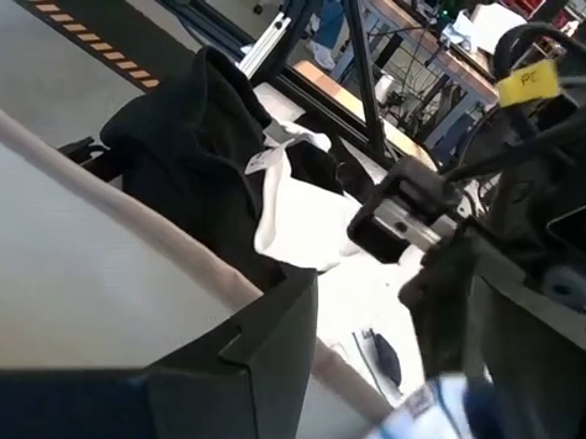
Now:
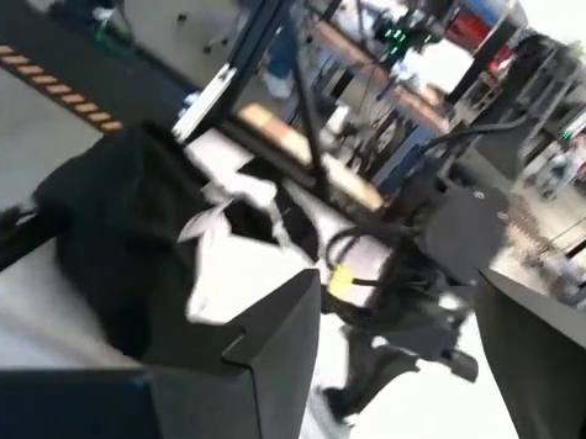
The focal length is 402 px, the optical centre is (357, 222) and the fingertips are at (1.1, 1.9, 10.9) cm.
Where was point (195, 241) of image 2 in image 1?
[261, 174]
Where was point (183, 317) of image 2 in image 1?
[249, 250]
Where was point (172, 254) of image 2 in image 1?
[238, 184]
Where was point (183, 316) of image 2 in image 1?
[249, 248]
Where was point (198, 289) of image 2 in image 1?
[263, 223]
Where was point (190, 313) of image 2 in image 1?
[256, 246]
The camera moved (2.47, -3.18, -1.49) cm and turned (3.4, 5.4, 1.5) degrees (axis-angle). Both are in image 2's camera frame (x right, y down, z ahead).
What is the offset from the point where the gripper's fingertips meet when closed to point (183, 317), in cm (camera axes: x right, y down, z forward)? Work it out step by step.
Same point in image 1: (249, 250)
Lens distortion: small
Without the rotation = (249, 250) rotated by (-3.4, -5.4, -1.5) degrees = (207, 279)
Shift in y = 279 − 317 = -38 px
Pixels from centre = 279 − 222 = 57 px
Depth = (focal length × move down − pixels from centre × move ahead) ÷ shift = (402 × (-3.18) − 57 × (-1.49)) ÷ (-38) = (-1278.36 − (-84.93)) ÷ (-38) = -1193.43 ÷ (-38) = 31.4 cm
Right of the camera = (x − centre x) × depth ÷ focal length = (183 − 357) × 31.4 ÷ 402 = -13.6 cm
Down from the camera = (y − centre y) × depth ÷ focal length = (317 − 222) × 31.4 ÷ 402 = 7.4 cm
From the fingertips = (right, down, depth) − fingertips = (-13.6, 7.4, 31.4) − (1.1, 1.9, 10.9) = (-14.7, 5.5, 20.5) cm
Would closing now pinch that exact spot? no
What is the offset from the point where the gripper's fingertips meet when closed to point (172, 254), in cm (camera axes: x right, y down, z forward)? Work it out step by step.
Same point in image 1: (238, 184)
Lens distortion: small
Without the rotation = (238, 184) rotated by (-3.4, -5.4, -1.5) degrees = (195, 211)
Shift in y = 211 − 254 = -43 px
Pixels from centre = 211 − 222 = -11 px
Depth = (focal length × move down − pixels from centre × move ahead) ÷ shift = (402 × (-3.18) − (-11) × (-1.49)) ÷ (-43) = (-1278.36 − 16.39) ÷ (-43) = -1294.75 ÷ (-43) = 30.1 cm
Right of the camera = (x − centre x) × depth ÷ focal length = (172 − 357) × 30.1 ÷ 402 = -13.9 cm
Down from the camera = (y − centre y) × depth ÷ focal length = (254 − 222) × 30.1 ÷ 402 = 2.4 cm
From the fingertips = (right, down, depth) − fingertips = (-13.9, 2.4, 30.1) − (1.1, 1.9, 10.9) = (-15.0, 0.5, 19.2) cm
Would closing now pinch that exact spot? no
